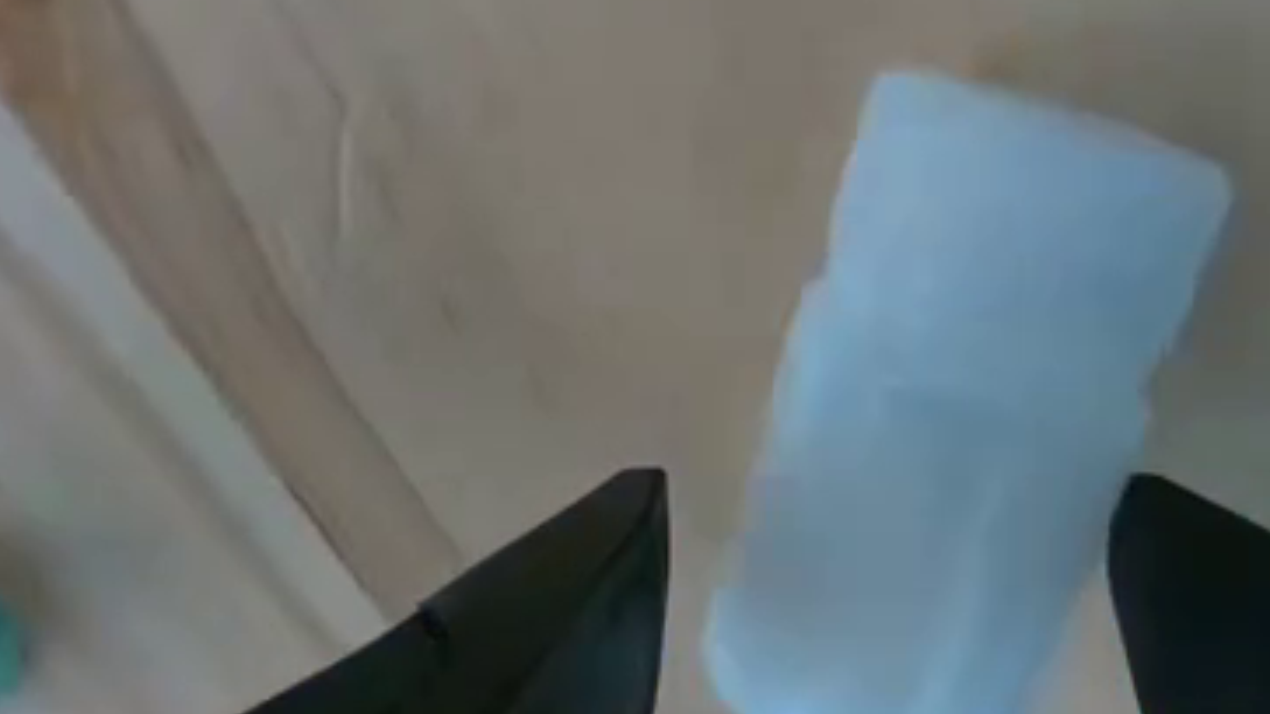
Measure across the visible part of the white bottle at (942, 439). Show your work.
True size ≈ 3.2 cm
Edge pixels: (779, 384), (1114, 497)
Size in the image = √((1114 - 779)² + (497 - 384)²) = 354 px
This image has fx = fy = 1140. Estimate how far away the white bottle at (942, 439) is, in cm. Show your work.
Depth = focal length · true size / size in the image = 1140 · 3.2 / 354 = 10.3 cm
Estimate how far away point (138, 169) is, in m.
0.114
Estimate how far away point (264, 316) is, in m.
0.121
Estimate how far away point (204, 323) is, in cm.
12.0
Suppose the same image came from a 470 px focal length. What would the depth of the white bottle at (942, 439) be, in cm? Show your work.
Depth = focal length · true size / size in the image = 470 · 3.2 / 354 = 4.2 cm
